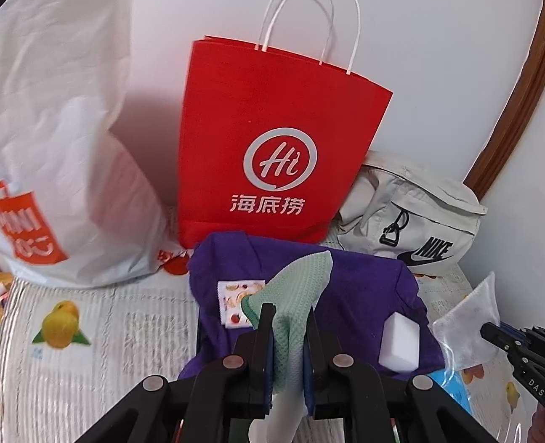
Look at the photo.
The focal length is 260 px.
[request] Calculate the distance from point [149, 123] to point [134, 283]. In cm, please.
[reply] around 21.9 centimeters
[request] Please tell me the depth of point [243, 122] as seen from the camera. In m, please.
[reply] around 0.247 meters
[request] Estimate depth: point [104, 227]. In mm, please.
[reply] around 200 millimeters
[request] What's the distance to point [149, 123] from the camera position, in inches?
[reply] around 12.5 inches
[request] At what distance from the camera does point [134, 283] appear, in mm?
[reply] around 292 millimeters
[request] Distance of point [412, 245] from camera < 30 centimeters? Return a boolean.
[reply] false
